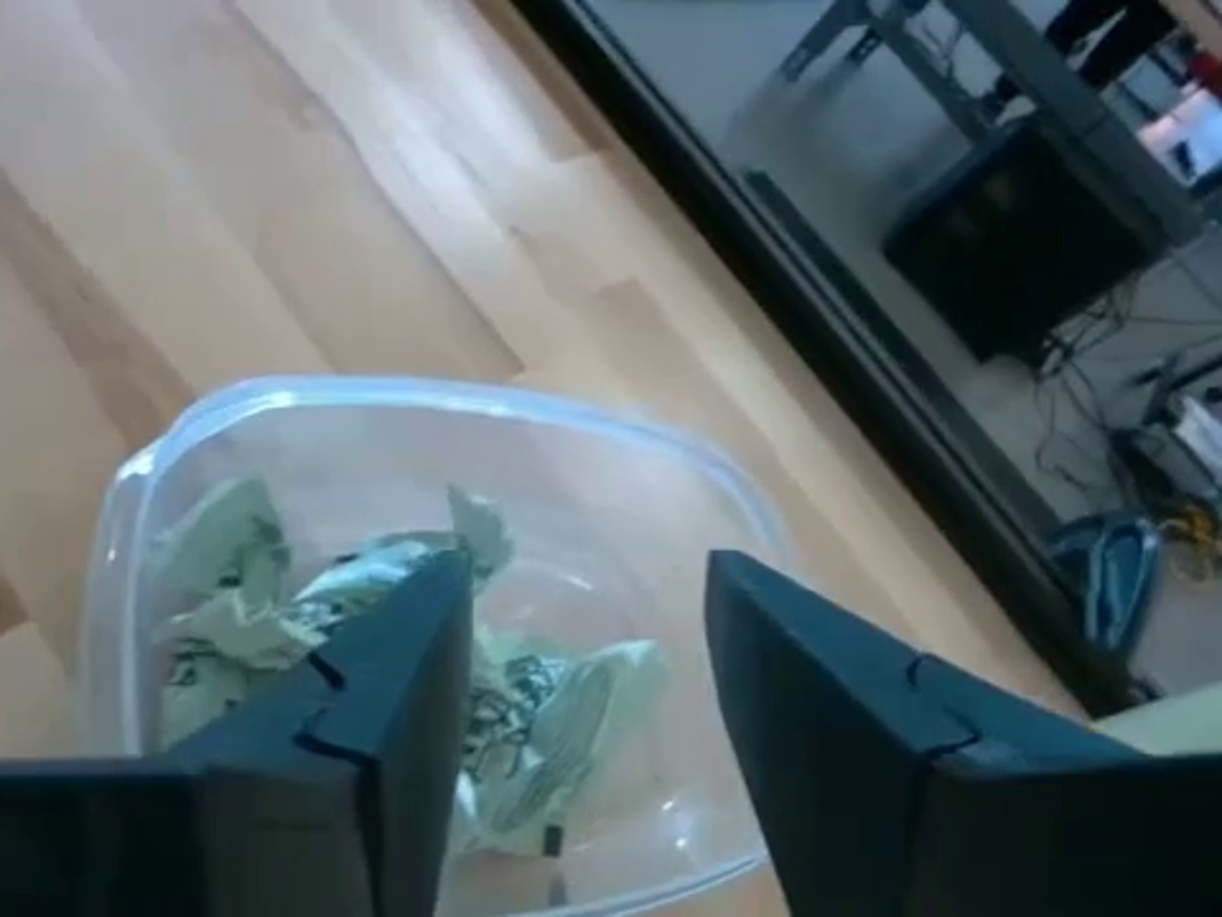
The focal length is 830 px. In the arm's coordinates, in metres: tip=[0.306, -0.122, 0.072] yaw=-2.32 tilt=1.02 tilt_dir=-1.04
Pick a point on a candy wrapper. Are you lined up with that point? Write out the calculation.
Candy wrapper: pixel (561, 704)
Spot straight below the gripper: (397, 751)
Gap right in the picture ≈ 0.028 m
Gap up in the picture ≈ 0.008 m
Picture right, in the arm's axes = (cos(yaw), sin(yaw)) = (cos(-2.32), sin(-2.32)) = (-0.681, -0.732)
Picture up, in the arm's axes = (-sin(yaw), cos(yaw)) = (0.732, -0.681)
Move = gap right × picture right + gap up × picture up = 0.028 × (-0.681, -0.732) + 0.008 × (0.732, -0.681) = (-0.013, -0.026) m
Target = tip + move = (0.306, -0.122) + (-0.013, -0.026) = (0.293, -0.148) m
Length of the move = √((-0.013)² + (-0.026)²) = 0.029 m
Lined up (within 0.02 m)? 0.029 ≥ 0.02, so no
